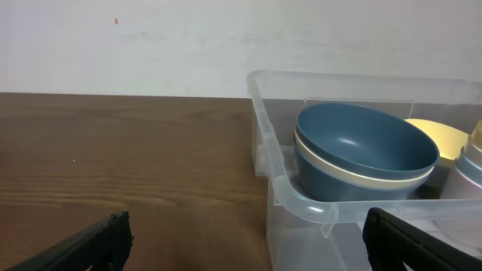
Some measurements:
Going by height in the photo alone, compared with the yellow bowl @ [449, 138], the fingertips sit lower.
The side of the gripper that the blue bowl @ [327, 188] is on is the right.
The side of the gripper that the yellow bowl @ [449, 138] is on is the right.
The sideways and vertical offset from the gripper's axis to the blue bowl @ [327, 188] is 9.7 centimeters to the right and 10.4 centimeters down.
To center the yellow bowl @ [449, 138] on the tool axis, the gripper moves 32.3 centimeters to the right and 9.7 centimeters down.
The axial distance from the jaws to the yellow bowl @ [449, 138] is 26.8 centimeters.
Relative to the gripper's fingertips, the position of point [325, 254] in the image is lower.
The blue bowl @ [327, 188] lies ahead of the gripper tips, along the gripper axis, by 15.3 centimeters.
